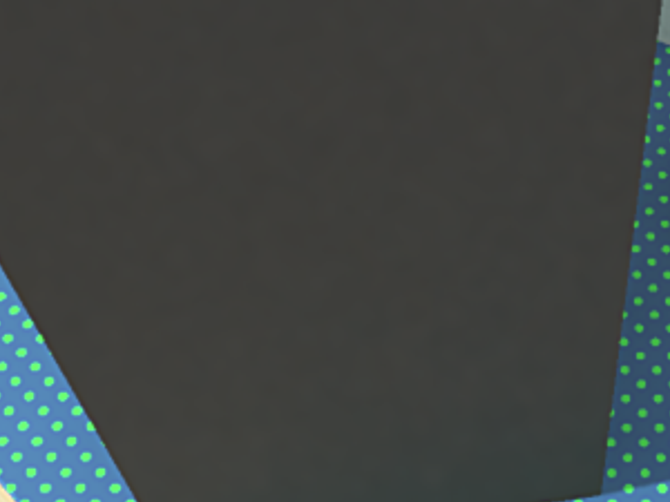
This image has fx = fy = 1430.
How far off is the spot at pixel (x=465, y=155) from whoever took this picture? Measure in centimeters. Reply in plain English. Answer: 62 cm.
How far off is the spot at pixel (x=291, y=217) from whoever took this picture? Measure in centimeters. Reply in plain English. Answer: 65 cm.
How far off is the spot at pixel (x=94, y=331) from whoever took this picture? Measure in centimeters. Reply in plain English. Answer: 71 cm.
